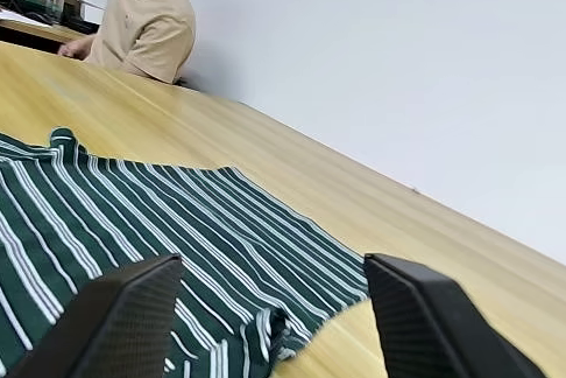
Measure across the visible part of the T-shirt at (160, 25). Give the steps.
Actual size ≈ 26.2 cm
Opposite edges: (107, 8), (193, 36)
Size in pixels = √((193 − 107)² + (36 − 8)²) = 90 px
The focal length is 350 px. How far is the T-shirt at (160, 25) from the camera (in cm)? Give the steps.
Distance = focal length × actual size / size in pixels = 350 × 26.2 / 90 = 101.9 cm
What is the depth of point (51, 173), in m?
0.33
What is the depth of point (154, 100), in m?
0.77
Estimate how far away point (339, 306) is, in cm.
30.3
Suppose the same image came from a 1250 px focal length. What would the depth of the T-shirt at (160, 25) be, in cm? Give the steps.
Distance = focal length × actual size / size in pixels = 1250 × 26.2 / 90 = 363.9 cm
